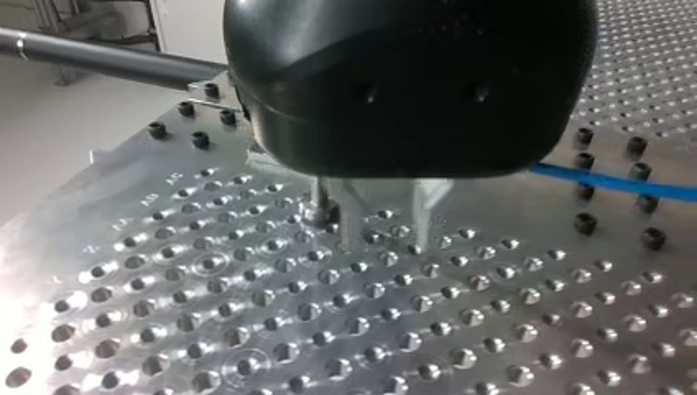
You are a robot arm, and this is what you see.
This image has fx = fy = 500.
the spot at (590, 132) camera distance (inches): 12
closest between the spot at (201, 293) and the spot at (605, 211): spot at (201, 293)
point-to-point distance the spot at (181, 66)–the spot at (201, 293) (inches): 12
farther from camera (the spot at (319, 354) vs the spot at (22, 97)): spot at (22, 97)
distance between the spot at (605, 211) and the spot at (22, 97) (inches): 84
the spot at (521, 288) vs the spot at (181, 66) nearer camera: spot at (521, 288)
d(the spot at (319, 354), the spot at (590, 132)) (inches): 9
